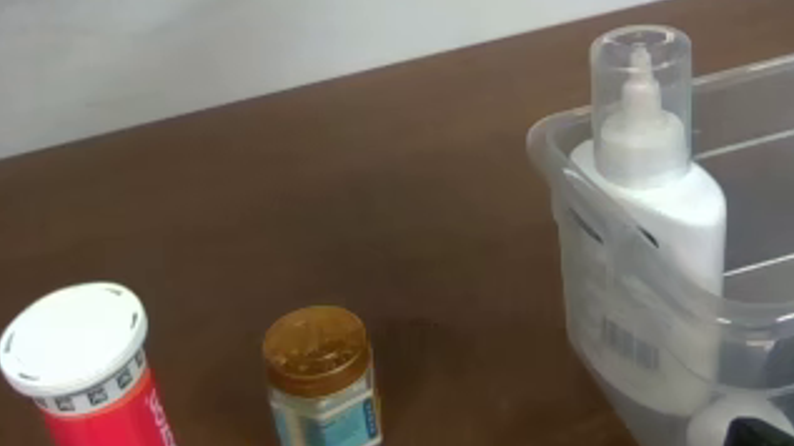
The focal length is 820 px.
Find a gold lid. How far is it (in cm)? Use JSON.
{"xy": [316, 342], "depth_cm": 29.6}
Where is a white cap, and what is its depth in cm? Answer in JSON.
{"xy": [78, 331], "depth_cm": 18.2}
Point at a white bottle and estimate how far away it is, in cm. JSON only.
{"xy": [634, 161], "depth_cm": 26.2}
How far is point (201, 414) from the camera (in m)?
0.345
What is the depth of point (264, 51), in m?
0.618
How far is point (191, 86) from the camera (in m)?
0.618
